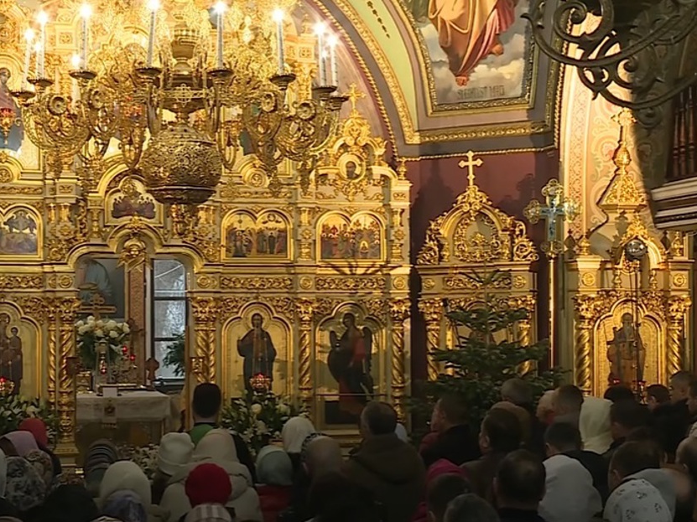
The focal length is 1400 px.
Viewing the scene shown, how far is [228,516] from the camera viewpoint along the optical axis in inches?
244

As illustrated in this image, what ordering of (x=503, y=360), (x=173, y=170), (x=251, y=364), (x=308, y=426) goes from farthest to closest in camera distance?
1. (x=251, y=364)
2. (x=503, y=360)
3. (x=173, y=170)
4. (x=308, y=426)

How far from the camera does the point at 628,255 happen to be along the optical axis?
14.7 m

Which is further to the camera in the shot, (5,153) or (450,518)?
(5,153)

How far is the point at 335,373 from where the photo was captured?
52.8 feet

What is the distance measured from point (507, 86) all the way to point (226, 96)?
6260 mm

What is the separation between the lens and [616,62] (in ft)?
16.8

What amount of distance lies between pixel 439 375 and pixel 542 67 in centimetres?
390

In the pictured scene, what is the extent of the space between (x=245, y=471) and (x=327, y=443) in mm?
471

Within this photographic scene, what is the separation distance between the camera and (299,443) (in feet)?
26.6

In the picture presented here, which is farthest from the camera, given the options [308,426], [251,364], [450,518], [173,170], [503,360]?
[251,364]

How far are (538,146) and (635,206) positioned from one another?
58.7 inches

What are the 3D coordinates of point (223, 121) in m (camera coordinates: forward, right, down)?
(11.39, -1.02, -1.14)

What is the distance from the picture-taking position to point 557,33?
5.23 meters

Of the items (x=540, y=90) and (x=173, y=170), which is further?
(x=540, y=90)

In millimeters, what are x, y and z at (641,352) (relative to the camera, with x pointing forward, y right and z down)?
(14939, 3113, 973)

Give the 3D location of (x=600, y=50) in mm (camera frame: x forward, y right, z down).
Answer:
(5370, 966, -806)

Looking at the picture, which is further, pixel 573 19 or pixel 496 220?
pixel 496 220

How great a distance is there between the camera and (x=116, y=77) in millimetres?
10511

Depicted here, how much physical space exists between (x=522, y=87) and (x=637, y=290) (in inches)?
104

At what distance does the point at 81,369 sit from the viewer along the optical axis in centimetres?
1510

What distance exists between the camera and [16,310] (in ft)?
49.8

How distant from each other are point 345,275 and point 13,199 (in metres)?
3.83
